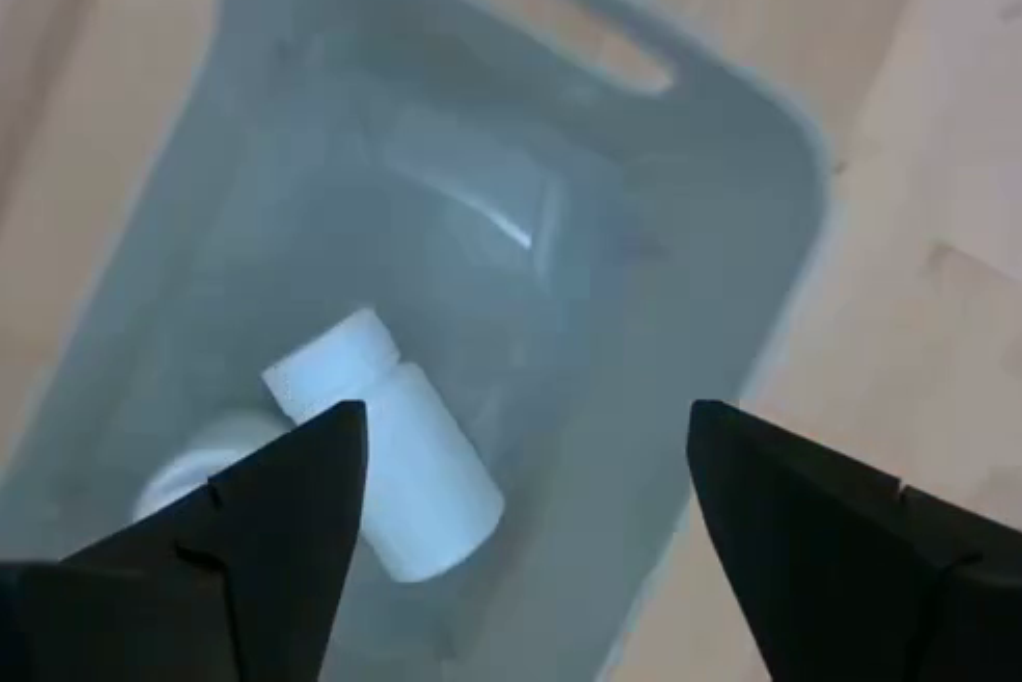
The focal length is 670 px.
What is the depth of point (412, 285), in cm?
21.0
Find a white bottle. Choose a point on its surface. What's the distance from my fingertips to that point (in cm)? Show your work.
Where the fingertips would meet: at (525, 424), depth: about 10.9 cm
White bottle: at (431, 491), depth: about 17.9 cm
Ahead = object depth - fingertip depth = 17.9 - 10.9 = 7.0 cm
Right of the fingertips: about -1.8 cm
Down from the fingertips: about 3.0 cm
Total distance = sqrt(ahead^2 + right^2 + down^2) = sqrt(7.0^2 + (-1.8)^2 + 3.0^2) = 7.8 cm
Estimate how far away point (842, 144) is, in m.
0.229
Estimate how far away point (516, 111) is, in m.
0.209
